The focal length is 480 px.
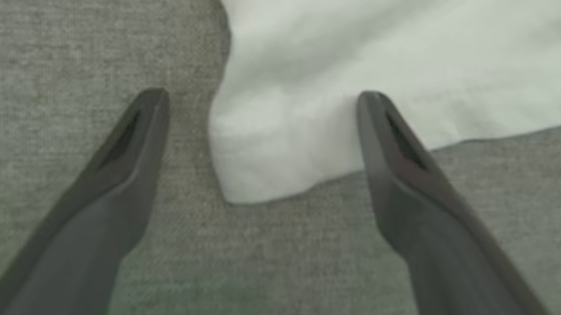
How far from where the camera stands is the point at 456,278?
71 millimetres

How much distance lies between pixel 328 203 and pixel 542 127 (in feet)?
0.19

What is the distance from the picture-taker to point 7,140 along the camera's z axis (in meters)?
0.09

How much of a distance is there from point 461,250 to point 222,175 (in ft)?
0.15

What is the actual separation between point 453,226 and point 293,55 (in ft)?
0.15

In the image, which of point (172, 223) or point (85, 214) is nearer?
point (85, 214)

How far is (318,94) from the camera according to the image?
104mm

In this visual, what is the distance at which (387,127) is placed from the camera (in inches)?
3.69

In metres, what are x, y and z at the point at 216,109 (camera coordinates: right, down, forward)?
(-0.013, -0.010, 0.095)

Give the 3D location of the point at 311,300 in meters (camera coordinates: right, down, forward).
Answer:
(0.006, 0.029, 0.105)

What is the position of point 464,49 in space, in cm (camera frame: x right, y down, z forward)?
(4.3, -2.6, 11.3)

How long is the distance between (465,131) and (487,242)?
4.7 centimetres

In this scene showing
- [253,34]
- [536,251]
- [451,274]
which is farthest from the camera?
[536,251]

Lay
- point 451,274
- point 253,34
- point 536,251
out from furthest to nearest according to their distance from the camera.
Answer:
point 536,251 → point 253,34 → point 451,274

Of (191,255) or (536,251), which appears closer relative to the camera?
(191,255)

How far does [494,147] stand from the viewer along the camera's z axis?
118 millimetres

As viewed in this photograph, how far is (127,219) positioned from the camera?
8.1 centimetres

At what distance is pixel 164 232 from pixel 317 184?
3.3cm

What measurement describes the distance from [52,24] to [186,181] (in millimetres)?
41

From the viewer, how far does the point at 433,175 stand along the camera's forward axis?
8.5 cm

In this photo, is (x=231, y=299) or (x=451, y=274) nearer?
(x=451, y=274)

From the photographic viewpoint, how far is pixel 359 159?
0.11m

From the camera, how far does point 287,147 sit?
0.10 metres
